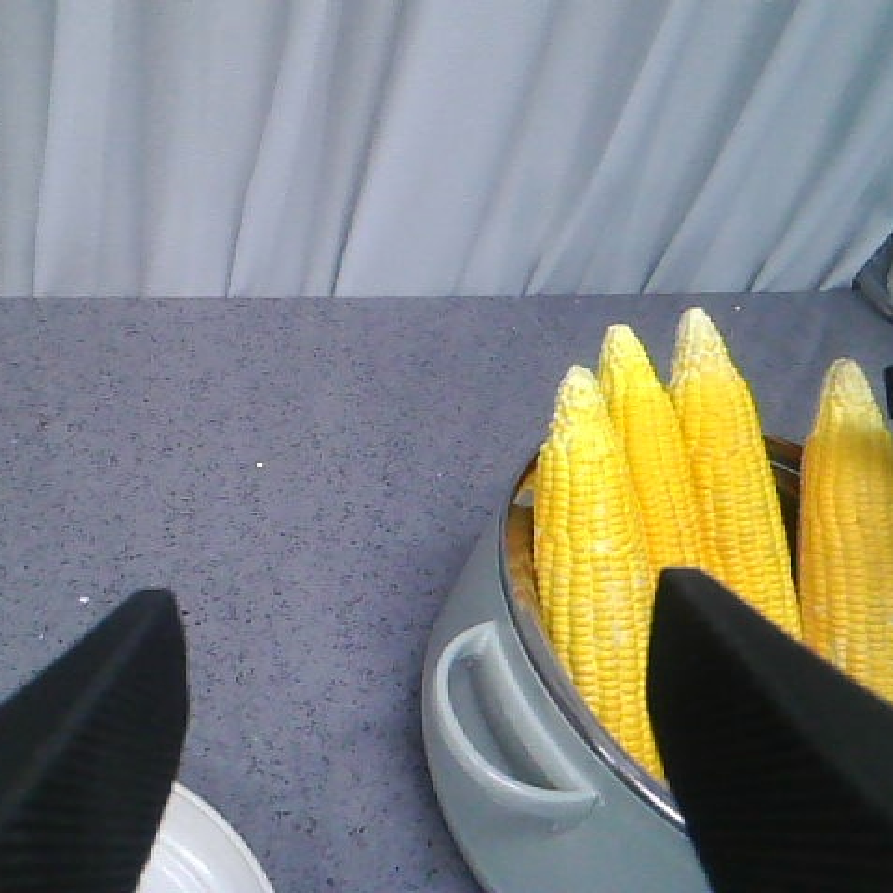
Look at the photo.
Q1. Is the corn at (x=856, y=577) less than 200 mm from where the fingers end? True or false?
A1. false

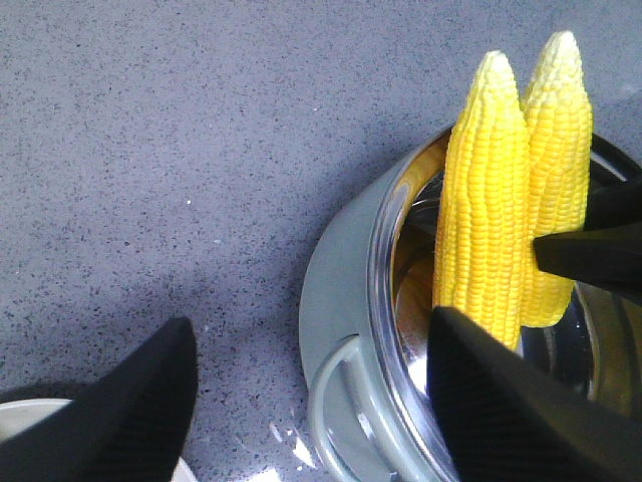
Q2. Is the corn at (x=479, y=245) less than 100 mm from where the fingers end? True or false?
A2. false

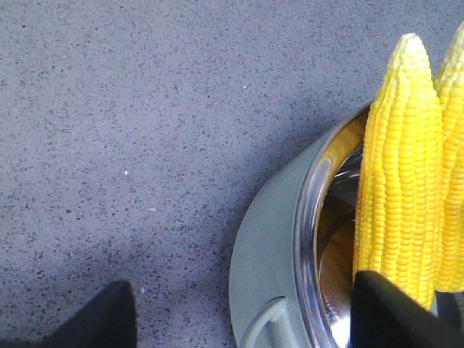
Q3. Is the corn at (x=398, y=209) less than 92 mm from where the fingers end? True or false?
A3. false

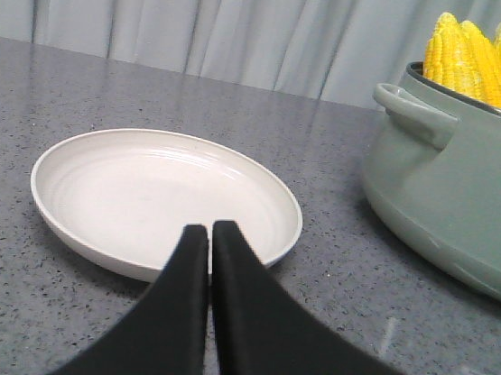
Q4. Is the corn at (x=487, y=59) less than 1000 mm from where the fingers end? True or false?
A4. true

